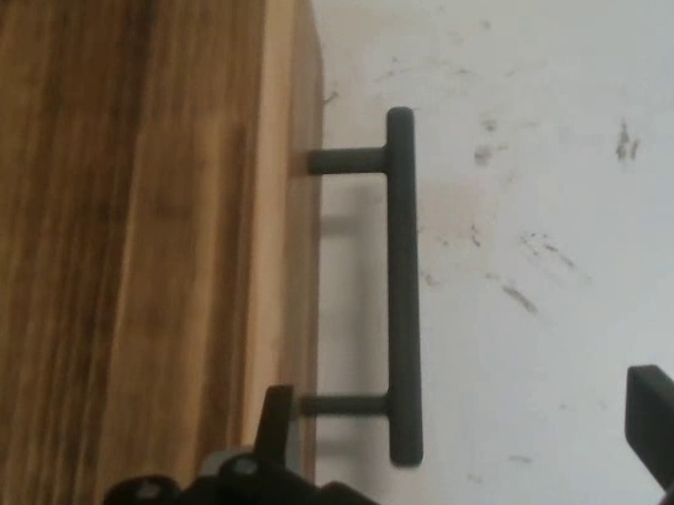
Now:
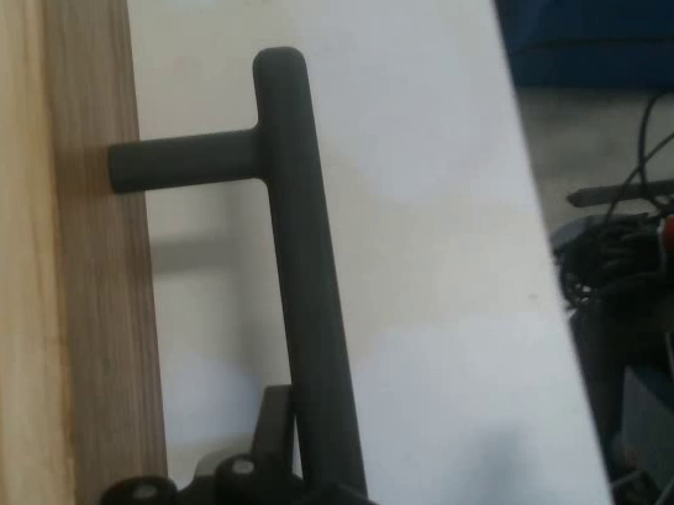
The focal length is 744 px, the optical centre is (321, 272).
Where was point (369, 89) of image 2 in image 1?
out of view
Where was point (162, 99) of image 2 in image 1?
[669, 109]
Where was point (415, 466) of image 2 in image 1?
out of view
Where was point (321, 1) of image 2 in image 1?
out of view
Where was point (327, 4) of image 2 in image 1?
out of view
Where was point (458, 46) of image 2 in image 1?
out of view
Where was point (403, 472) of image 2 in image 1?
out of view
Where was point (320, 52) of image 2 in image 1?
out of view
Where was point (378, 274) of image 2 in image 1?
out of view
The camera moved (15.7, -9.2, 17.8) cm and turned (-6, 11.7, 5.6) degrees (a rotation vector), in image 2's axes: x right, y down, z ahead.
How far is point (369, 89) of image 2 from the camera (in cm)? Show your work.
Same point in image 1: out of view, so can't triangulate
Estimated depth ≈ 28.3 cm
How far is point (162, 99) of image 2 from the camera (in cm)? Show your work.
Same point in image 1: (669, 109)
Lens distortion: small
Without the rotation = (669, 109) rotated by (6, -11.7, -5.6) degrees = (485, 14)
Parallax in x = 485 - 162 = 323 px
Pixels from centre = 485 - 321 = 164 px
Depth = (focal length × move right - pixels from centre × move ahead) / parallax = (744 × 15.7 - 164 × 17.8) / 323 = (11680.8 - 2919.2) / 323 = 8761.6 / 323 = 27.1 cm
